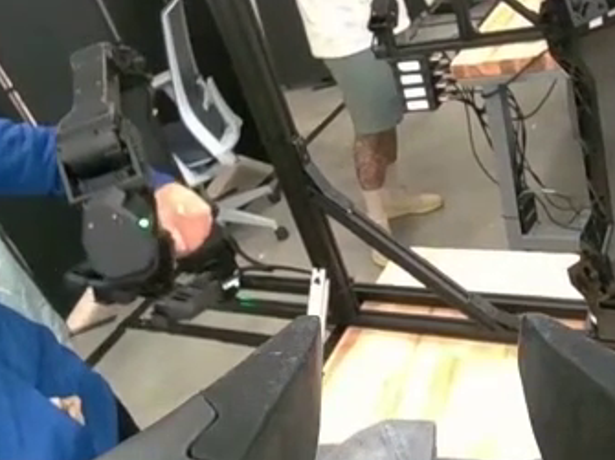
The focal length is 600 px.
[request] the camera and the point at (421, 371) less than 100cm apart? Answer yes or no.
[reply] Yes
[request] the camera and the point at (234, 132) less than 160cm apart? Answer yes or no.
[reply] No
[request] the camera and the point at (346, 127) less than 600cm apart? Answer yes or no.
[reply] Yes
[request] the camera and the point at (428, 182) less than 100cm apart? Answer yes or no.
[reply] No
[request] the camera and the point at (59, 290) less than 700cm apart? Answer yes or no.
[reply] Yes
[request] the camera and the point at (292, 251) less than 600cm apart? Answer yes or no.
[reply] Yes
